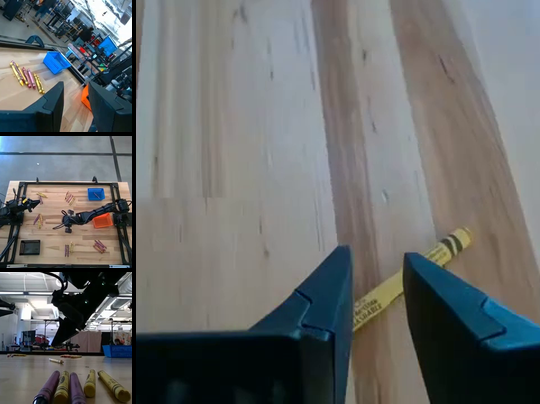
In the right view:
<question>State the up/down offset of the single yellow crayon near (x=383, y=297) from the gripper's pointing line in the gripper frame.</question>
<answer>down by 3.3 centimeters</answer>
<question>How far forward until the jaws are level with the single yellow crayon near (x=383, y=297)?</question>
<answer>roughly 3.0 centimeters</answer>
